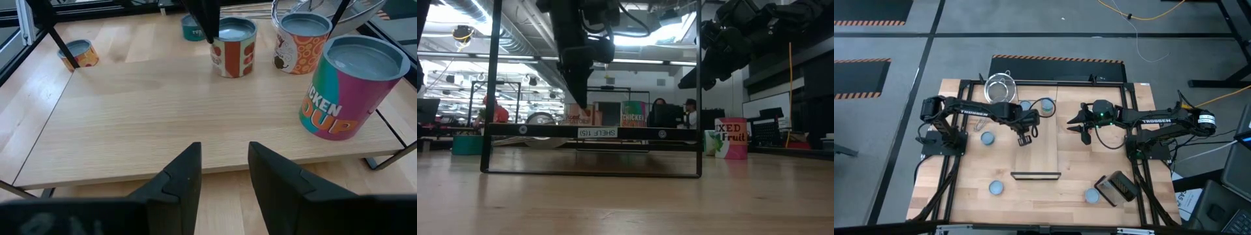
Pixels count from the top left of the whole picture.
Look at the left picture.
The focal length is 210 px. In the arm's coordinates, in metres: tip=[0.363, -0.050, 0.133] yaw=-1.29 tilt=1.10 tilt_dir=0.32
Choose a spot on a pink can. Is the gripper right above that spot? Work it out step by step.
Pink can: pixel (348, 85)
Where the gripper would land: (229, 218)
Offset right in the image ≈ 0.104 m
Offset up in the image ≈ 0.078 m
Image right, in the arm's axes = (cos(yaw), sin(yaw)) = (cos(-1.29), sin(-1.29)) = (0.277, -0.961)
Image up, in the arm's axes = (-sin(yaw), cos(yaw)) = (0.961, 0.277)
Move = offset right * image right + offset up * image up = 0.104 * (0.277, -0.961) + 0.078 * (0.961, 0.277) = (0.104, -0.078) m
Goal = tip + move = (0.363, -0.050) + (0.104, -0.078) = (0.467, -0.128) m
Distance to move = sqrt(0.104^2 + (-0.078)^2) = 0.130 m
Lined up (within 0.02 m)? 0.130 >= 0.02, so no
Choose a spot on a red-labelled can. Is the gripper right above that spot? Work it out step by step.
Red-labelled can: pixel (234, 47)
Where the gripper would land: (229, 218)
Offset right in the image ≈ 0.018 m
Offset up in the image ≈ 0.180 m
Image right, in the arm's axes = (cos(yaw), sin(yaw)) = (cos(-1.29), sin(-1.29)) = (0.277, -0.961)
Image up, in the arm's axes = (-sin(yaw), cos(yaw)) = (0.961, 0.277)
Move = offset right * image right + offset up * image up = 0.018 * (0.277, -0.961) + 0.180 * (0.961, 0.277) = (0.178, 0.033) m
Goal = tip + move = (0.363, -0.050) + (0.178, 0.033) = (0.541, -0.017) m
Distance to move = sqrt(0.178^2 + 0.033^2) = 0.181 m
Lined up (within 0.02 m)? 0.181 >= 0.02, so no
